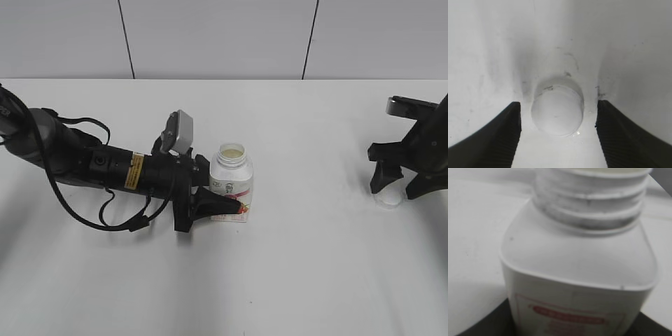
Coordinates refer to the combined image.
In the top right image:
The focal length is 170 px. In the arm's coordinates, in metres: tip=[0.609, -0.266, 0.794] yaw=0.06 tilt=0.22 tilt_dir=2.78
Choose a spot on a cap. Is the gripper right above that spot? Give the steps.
Cap: at (557, 111)
Spot straight below the gripper: (560, 110)
Offset right in the picture ≈ -0.002 m
Offset up in the picture ≈ -0.001 m
Picture right, in the arm's axes = (cos(yaw), sin(yaw)) = (cos(0.06), sin(0.06)) = (0.998, 0.060)
Picture up, in the arm's axes = (-sin(yaw), cos(yaw)) = (-0.060, 0.998)
Move = offset right × picture right + offset up × picture up = -0.002 × (0.998, 0.060) + (-0.001) × (-0.060, 0.998) = (-0.002, -0.001) m
New position = tip + move = (0.609, -0.266) + (-0.002, -0.001) = (0.607, -0.267) m
Length of the move = √((-0.002)² + (-0.001)²) = 0.002 m
Lined up (within 0.02 m)? 0.002 < 0.02, so yes
